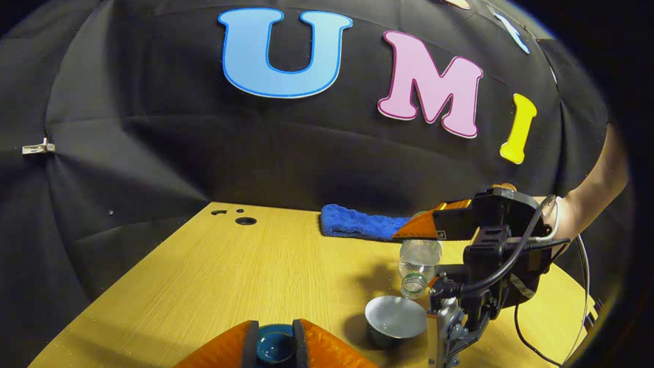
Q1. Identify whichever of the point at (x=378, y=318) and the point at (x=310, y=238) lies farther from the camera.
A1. The point at (x=310, y=238)

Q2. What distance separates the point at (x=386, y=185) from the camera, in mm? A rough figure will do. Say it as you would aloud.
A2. Six hundred ninety-three millimetres

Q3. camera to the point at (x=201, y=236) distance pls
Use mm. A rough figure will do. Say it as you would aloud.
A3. Four hundred forty millimetres

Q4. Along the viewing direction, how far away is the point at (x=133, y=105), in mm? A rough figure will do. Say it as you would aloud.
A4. Four hundred fifty-three millimetres

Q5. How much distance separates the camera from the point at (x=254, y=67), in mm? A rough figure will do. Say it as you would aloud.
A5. Four hundred ninety-three millimetres

